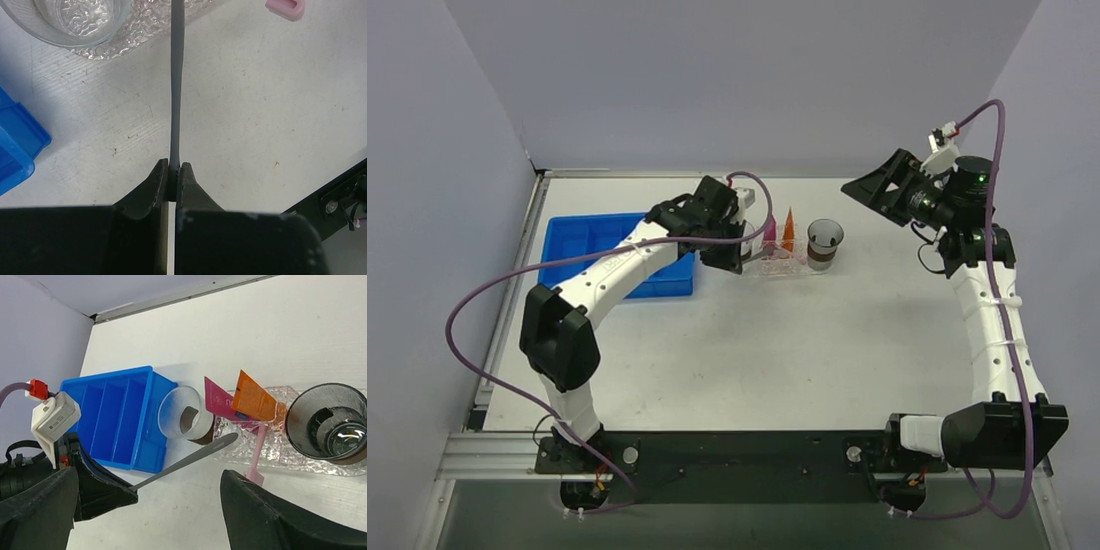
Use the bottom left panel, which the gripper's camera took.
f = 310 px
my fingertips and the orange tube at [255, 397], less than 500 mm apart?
Yes.
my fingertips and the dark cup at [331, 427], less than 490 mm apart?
Yes.
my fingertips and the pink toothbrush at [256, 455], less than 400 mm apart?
Yes.
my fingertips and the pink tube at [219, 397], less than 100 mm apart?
No.
